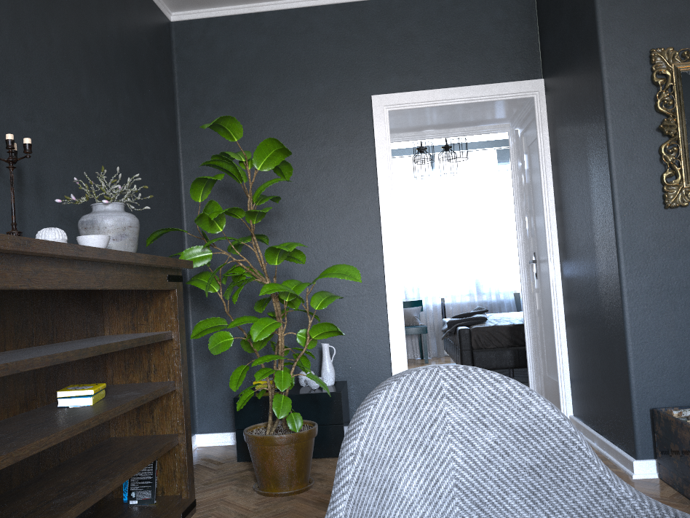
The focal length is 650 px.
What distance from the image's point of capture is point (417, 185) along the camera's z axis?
8.87 metres

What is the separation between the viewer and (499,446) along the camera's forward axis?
3.97 feet

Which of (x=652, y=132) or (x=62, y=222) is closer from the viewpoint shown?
(x=62, y=222)

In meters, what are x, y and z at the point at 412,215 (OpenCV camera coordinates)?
(0.92, -0.60, 8.85)

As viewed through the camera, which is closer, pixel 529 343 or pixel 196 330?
pixel 196 330

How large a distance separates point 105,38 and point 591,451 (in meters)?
3.20

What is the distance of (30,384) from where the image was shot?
238 centimetres

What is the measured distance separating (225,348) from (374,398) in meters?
2.27

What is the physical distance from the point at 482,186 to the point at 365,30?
4762mm

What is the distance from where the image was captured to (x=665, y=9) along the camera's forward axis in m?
3.16

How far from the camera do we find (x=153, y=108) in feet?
13.3

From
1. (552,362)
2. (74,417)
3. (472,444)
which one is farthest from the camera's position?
(552,362)

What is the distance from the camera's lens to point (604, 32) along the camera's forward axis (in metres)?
3.17

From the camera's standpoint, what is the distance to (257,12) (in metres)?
4.48

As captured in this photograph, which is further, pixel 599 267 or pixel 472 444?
pixel 599 267

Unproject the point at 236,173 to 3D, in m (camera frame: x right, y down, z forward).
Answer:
(-0.57, -0.45, 3.35)

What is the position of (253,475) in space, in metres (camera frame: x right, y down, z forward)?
(-0.50, 1.19, 3.54)

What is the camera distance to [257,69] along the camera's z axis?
4.46m

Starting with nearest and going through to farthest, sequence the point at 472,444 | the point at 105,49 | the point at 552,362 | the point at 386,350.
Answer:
the point at 472,444 → the point at 105,49 → the point at 386,350 → the point at 552,362

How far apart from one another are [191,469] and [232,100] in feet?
8.40

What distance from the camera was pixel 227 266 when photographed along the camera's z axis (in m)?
4.42

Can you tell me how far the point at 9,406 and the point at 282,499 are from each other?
1371 mm

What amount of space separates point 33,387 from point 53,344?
171 mm
